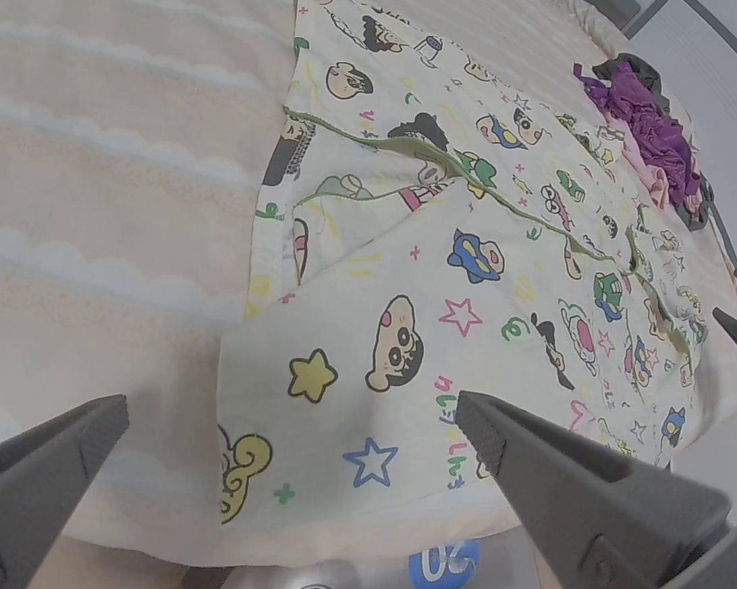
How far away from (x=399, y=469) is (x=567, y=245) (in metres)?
0.24

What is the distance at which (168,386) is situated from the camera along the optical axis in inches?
5.04

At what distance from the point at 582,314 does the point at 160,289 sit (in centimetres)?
30.6

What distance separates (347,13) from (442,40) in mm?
112

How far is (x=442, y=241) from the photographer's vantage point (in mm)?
216

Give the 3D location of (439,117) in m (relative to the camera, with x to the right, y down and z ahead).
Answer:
(0.065, -0.146, 0.275)

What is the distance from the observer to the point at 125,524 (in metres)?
0.10

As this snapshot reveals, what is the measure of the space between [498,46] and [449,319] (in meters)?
0.48

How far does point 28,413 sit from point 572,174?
0.49 meters

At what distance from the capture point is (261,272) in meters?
0.16

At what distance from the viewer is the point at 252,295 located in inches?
6.04

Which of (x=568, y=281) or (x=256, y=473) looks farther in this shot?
(x=568, y=281)

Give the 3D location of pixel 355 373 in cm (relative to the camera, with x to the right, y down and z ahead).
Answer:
(-0.5, 3.6, 16.2)

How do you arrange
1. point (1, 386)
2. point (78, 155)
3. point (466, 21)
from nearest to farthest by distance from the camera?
point (1, 386)
point (78, 155)
point (466, 21)

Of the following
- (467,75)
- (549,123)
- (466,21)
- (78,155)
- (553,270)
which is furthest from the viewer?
(466,21)

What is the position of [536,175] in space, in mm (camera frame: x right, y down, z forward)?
(164, -106, 316)

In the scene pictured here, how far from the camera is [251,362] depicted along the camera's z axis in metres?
0.14

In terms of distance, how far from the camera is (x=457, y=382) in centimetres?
19.1

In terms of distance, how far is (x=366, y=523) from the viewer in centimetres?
15.2

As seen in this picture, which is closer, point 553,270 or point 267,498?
point 267,498

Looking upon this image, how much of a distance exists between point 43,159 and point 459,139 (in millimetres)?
297

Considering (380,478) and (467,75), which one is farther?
(467,75)

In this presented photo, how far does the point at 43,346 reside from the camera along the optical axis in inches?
4.13
